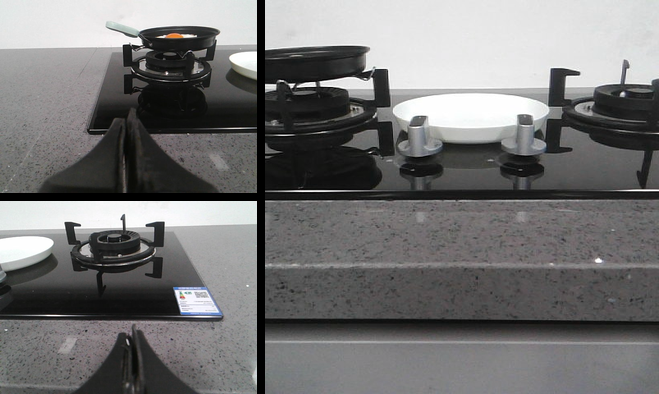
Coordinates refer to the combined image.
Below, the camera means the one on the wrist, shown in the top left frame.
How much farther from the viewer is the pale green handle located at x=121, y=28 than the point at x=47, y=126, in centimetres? 7.9 cm.
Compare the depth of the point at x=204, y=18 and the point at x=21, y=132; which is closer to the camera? The point at x=21, y=132.
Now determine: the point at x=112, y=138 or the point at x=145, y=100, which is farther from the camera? The point at x=145, y=100.
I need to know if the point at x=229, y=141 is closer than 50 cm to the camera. Yep.
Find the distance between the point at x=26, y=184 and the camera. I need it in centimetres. 18.5 cm.
